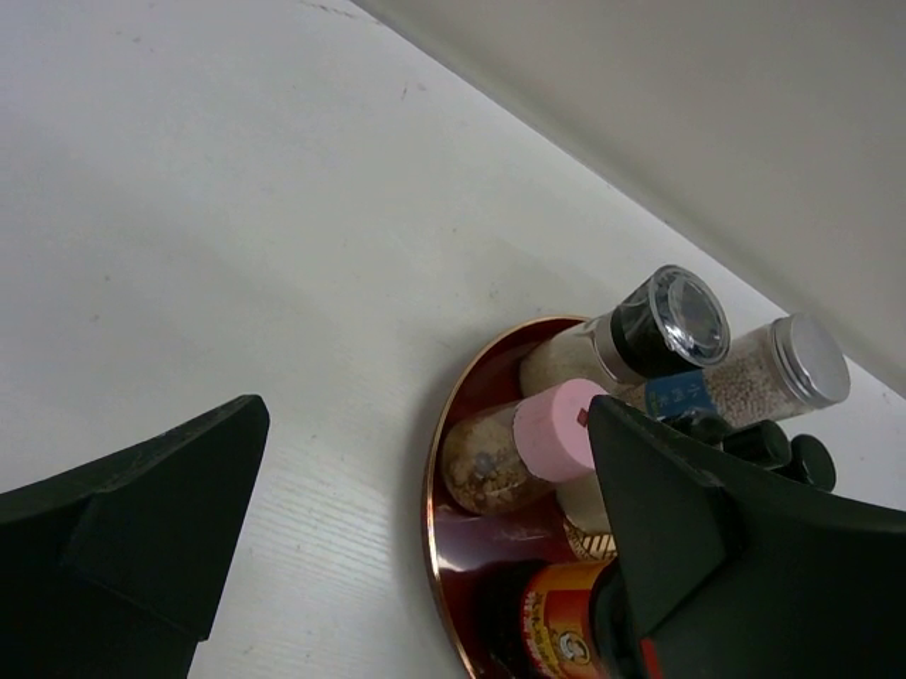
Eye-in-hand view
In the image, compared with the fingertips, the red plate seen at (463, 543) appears lower.
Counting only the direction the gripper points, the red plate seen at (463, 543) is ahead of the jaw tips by 38 millimeters.
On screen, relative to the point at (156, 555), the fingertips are higher.
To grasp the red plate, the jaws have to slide right.
